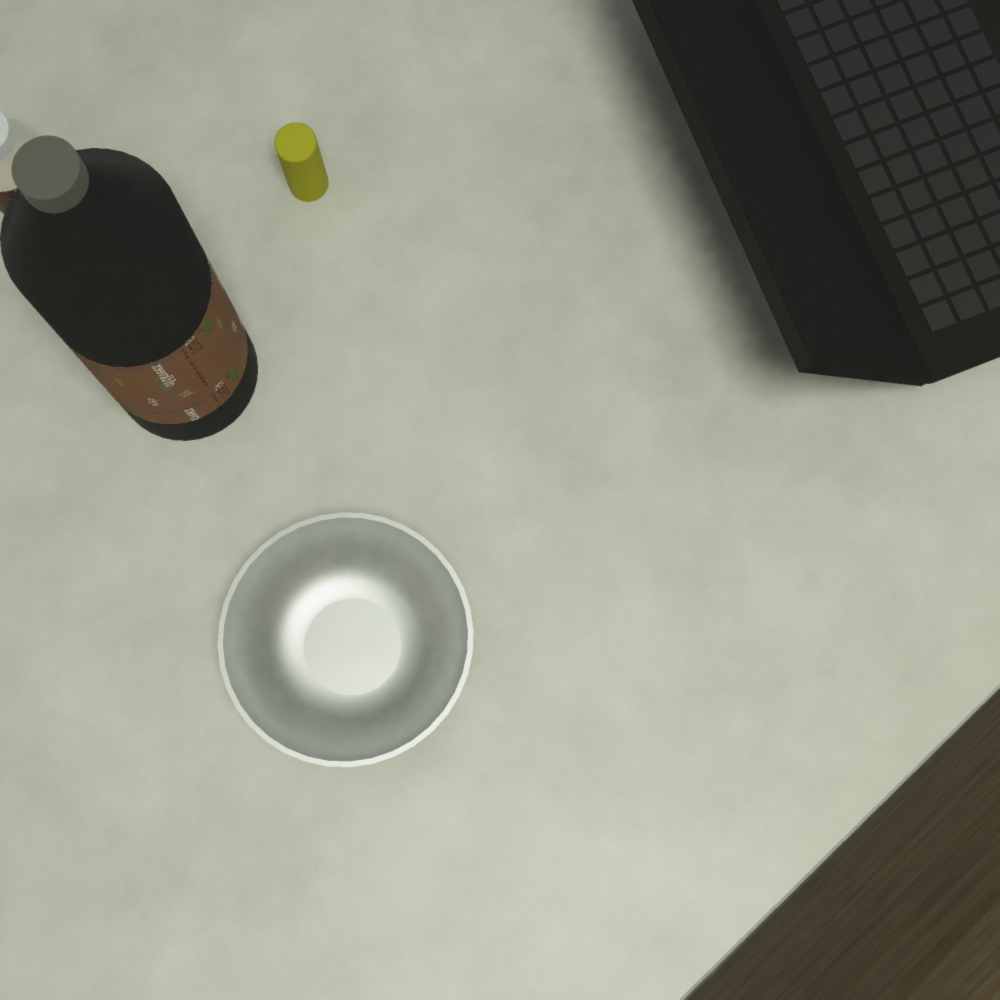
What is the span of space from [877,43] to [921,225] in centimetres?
12.3

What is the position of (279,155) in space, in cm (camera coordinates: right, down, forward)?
(-13.1, -20.4, 101.0)

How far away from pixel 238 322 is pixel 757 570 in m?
0.338

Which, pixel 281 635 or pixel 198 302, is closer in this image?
pixel 198 302

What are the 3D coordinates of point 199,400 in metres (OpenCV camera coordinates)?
(-0.171, -0.057, 0.972)

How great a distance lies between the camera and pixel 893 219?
3.437 ft

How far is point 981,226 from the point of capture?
1.046 meters

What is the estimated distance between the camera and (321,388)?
1044mm

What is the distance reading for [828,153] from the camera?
41.64 inches

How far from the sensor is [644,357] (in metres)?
1.044

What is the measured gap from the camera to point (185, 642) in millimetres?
1012

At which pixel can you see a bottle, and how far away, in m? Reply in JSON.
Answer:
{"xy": [127, 286], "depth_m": 0.803}

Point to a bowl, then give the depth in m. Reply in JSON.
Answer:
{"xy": [345, 639], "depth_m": 1.007}

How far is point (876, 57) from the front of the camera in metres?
1.070

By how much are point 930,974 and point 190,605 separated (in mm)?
507

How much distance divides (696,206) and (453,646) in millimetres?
317

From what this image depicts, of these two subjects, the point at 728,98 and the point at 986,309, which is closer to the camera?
the point at 728,98

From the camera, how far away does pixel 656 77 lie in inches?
42.66
